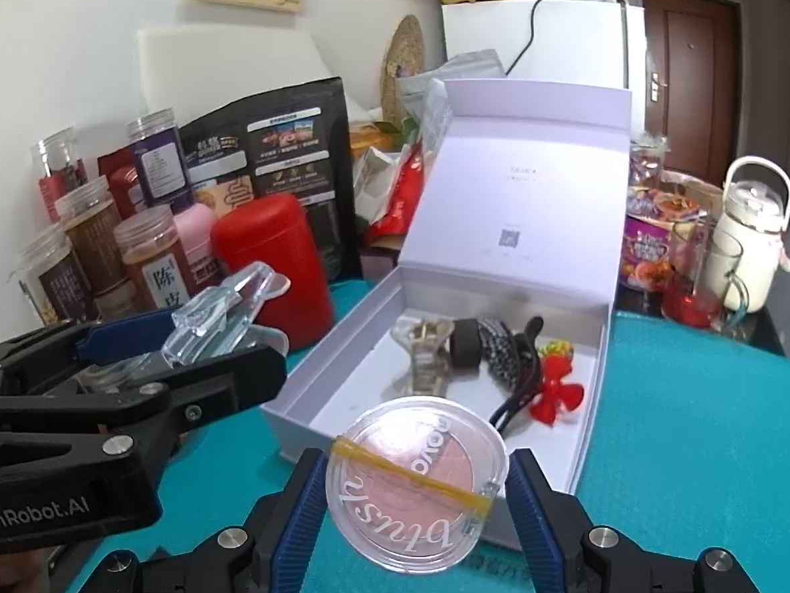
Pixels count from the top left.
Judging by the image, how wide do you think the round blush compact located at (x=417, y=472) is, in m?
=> The true width of the round blush compact located at (x=417, y=472) is 0.047 m.
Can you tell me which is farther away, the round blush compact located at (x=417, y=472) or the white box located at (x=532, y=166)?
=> Comparing the round blush compact located at (x=417, y=472) with the white box located at (x=532, y=166), the object at greater depth is the white box.
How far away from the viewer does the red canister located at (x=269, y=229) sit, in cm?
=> The estimated depth of the red canister located at (x=269, y=229) from the camera is 35.3 cm.
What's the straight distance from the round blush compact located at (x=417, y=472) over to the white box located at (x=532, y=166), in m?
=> As the crow flies, the round blush compact located at (x=417, y=472) to the white box located at (x=532, y=166) is 0.393 m.
